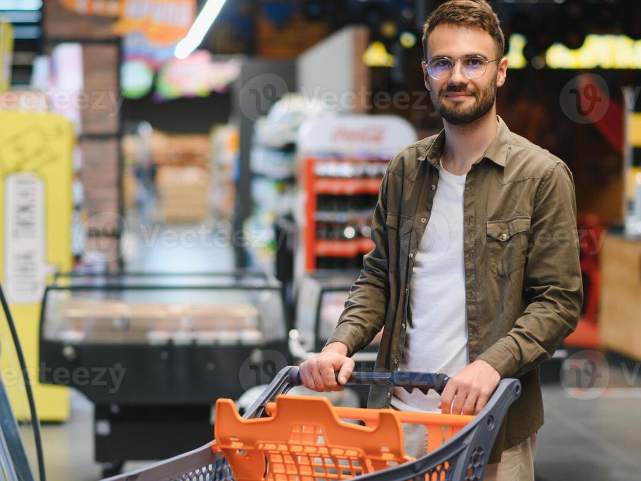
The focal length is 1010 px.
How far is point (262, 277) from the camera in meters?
5.44

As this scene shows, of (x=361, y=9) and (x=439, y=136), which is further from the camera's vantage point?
(x=361, y=9)

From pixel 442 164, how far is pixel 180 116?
92.3ft

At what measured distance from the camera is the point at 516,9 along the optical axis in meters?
17.1

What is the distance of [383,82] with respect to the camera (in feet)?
54.5

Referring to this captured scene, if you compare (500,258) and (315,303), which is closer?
(500,258)

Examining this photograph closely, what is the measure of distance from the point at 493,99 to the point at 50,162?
4958mm

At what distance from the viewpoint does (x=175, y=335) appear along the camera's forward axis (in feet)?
15.6

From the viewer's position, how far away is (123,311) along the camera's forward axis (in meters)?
4.92

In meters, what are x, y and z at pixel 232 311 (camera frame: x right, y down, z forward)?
(-0.43, 0.35, 4.99)

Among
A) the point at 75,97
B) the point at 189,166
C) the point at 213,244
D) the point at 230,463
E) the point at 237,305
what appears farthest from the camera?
the point at 189,166

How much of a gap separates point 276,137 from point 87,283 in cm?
797

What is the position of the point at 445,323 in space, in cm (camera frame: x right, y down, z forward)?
(26, 17, 208)

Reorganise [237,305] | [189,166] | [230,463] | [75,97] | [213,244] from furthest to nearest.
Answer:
[189,166]
[213,244]
[75,97]
[237,305]
[230,463]

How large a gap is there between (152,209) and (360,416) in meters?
31.2

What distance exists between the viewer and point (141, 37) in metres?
14.6

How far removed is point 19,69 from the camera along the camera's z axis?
14.3 metres

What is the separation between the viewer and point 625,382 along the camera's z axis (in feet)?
26.2

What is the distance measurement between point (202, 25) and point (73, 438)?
5.91 metres

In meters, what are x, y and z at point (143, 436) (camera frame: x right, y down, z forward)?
(-0.86, 0.95, 4.91)

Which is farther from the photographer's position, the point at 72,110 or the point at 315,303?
the point at 72,110

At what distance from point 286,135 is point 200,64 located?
8558 mm

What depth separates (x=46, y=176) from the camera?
21.3 feet
